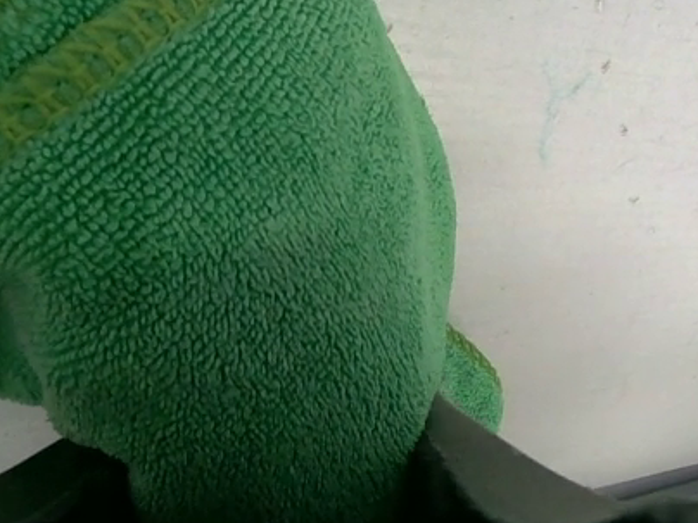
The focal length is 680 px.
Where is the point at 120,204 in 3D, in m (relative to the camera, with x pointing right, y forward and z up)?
(-0.027, 0.079, 0.007)

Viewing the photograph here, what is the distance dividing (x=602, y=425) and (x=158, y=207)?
0.206 metres

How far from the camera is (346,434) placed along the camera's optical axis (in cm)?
9.2

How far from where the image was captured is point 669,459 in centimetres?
27.4

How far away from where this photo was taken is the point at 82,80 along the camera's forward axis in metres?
0.077

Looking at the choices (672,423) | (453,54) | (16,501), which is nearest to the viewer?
(16,501)

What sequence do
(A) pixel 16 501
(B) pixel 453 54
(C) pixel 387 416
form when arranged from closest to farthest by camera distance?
(A) pixel 16 501
(C) pixel 387 416
(B) pixel 453 54

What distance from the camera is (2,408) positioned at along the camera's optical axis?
0.143m

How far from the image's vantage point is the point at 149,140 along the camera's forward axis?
0.080 metres

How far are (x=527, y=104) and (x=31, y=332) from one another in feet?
0.391

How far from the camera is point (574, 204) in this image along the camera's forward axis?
0.589 ft

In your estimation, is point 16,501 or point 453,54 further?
point 453,54

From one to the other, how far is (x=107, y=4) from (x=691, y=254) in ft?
0.624

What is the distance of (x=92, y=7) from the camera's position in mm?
81

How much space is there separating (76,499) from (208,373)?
0.021 meters

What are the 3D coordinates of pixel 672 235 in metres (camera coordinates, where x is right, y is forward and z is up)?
(0.097, 0.203, 0.008)

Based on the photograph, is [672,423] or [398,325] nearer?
[398,325]

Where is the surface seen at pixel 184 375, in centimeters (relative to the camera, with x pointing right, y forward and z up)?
(-2.1, 8.4, -1.4)

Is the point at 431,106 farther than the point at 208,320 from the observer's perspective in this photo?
Yes

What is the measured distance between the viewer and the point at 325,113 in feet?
0.294

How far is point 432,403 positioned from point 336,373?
0.080ft

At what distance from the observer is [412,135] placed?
10.5cm
